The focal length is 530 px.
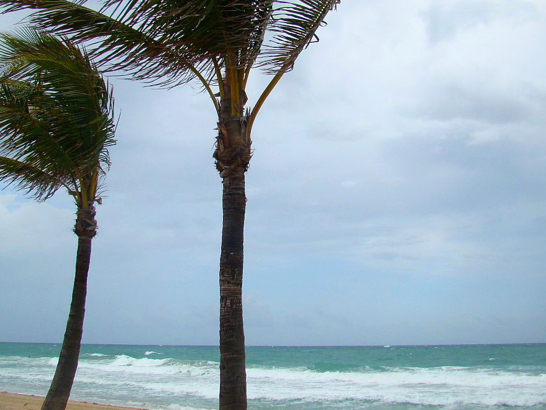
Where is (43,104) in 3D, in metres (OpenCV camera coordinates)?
(-2.90, -1.28, 6.76)

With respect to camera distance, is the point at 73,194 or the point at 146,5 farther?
the point at 73,194

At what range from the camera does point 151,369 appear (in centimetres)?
3354

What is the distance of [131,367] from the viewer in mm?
36279

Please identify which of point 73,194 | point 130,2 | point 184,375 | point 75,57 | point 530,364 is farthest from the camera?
point 530,364

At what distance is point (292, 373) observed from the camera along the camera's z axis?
30.9m

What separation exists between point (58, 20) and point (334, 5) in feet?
7.49

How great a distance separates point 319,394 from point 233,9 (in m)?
18.8

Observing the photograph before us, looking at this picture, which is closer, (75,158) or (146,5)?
(146,5)

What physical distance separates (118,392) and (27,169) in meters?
16.7

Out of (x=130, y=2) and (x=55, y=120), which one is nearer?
(x=130, y=2)

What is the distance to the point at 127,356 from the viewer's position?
50.5m

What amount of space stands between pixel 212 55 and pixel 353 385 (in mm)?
21338

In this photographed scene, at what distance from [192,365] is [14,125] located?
101 ft

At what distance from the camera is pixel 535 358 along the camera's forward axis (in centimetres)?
4280

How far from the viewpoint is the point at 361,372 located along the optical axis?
32.0 metres

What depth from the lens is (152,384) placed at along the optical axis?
25.0 m

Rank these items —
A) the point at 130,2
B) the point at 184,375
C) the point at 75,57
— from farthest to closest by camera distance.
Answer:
the point at 184,375 > the point at 75,57 > the point at 130,2

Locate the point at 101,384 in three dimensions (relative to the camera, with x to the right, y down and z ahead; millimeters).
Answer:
(-7781, 8128, 24991)

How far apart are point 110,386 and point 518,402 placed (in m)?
16.8

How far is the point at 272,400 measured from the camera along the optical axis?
18.7 meters

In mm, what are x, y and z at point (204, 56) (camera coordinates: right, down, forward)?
(-583, -1263, 4468)

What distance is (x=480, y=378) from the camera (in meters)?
25.6
